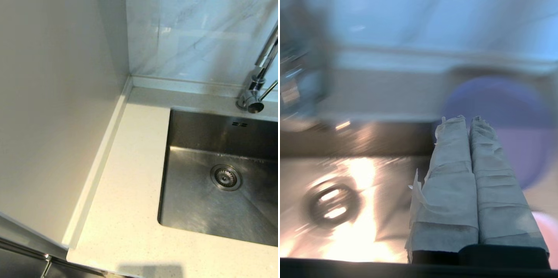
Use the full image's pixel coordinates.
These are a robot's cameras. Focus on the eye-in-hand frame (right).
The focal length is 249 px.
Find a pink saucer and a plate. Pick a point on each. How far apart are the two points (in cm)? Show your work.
Pink saucer: pixel (553, 240), depth ≈ 38.7 cm
Plate: pixel (503, 116), depth ≈ 43.7 cm
Difference in the image plane ≈ 20.9 cm
Depth difference = 43.7 − 38.7 = 5.0 cm
Distance = √(difference in the image plane² + depth difference²) = √(20.9² + 5.0²) = 21.5 cm
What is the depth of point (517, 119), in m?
0.443
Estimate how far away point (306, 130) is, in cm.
39.9
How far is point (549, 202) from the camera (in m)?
0.422
